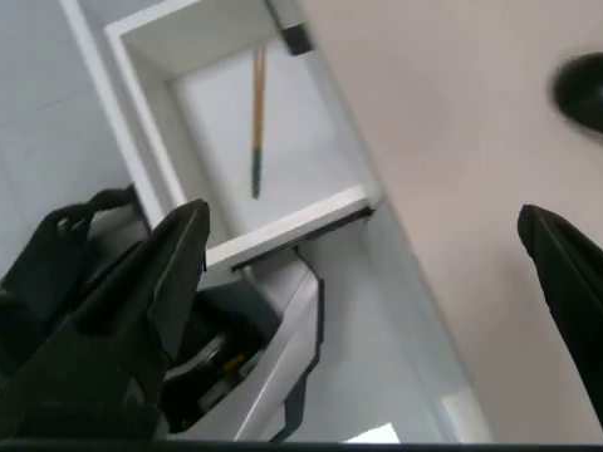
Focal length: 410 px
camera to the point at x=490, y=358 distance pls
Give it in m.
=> Depth: 0.215 m.
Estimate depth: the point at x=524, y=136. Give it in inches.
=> 8.7 in.
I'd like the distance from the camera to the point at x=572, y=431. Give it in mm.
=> 211 mm, roughly.
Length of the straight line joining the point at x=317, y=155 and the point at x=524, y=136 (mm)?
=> About 427 mm apart.
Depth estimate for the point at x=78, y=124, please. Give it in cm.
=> The point at x=78, y=124 sits about 110.3 cm away.
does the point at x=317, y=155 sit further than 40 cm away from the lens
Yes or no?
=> Yes
